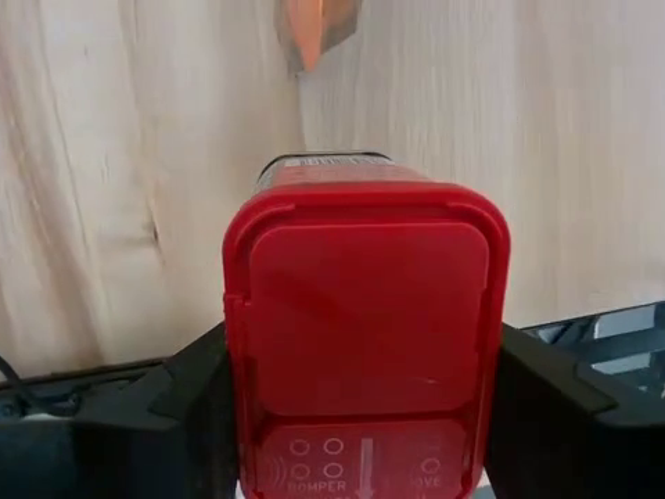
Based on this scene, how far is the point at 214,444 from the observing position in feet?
0.231

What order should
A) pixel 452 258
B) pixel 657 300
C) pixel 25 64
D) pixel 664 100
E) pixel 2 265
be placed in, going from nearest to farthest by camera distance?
pixel 452 258 → pixel 664 100 → pixel 657 300 → pixel 25 64 → pixel 2 265

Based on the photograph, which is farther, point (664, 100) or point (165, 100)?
point (165, 100)

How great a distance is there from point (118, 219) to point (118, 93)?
0.085 m

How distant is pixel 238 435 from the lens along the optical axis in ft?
0.268

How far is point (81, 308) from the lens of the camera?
317 mm

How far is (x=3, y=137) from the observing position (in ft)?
0.925

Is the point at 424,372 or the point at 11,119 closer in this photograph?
the point at 424,372

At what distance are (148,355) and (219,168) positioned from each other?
152 millimetres

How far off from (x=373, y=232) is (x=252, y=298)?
0.021m

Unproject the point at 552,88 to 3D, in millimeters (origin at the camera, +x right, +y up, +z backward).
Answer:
(93, 68, -194)

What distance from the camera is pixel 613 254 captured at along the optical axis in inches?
8.66

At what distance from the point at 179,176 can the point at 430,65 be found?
7.74 inches

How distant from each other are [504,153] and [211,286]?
22.5cm

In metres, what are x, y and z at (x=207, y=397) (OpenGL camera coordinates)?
(-0.019, -0.022, -0.066)

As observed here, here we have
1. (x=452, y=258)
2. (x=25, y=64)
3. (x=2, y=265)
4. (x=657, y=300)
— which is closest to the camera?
(x=452, y=258)

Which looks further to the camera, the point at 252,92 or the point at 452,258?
the point at 252,92

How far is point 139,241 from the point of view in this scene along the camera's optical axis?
1.035 ft

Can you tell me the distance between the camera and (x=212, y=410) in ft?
0.228

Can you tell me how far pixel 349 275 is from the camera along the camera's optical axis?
7.0 centimetres

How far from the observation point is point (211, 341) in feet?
0.269

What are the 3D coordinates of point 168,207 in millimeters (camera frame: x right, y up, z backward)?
(-116, 30, -314)

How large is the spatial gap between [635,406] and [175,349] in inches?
12.80
